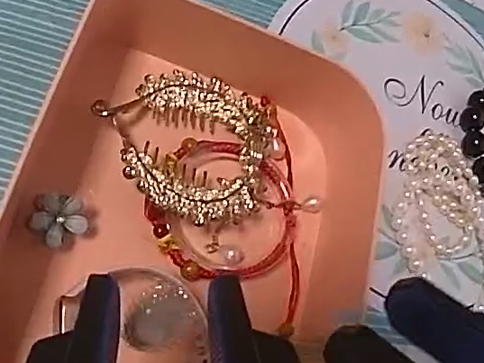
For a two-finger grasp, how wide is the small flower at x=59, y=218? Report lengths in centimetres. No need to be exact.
2 centimetres
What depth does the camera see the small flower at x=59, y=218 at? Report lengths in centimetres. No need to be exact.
20 centimetres
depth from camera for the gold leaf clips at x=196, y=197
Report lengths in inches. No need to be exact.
8 inches
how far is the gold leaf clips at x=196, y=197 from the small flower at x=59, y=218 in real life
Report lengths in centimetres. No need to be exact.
5 centimetres
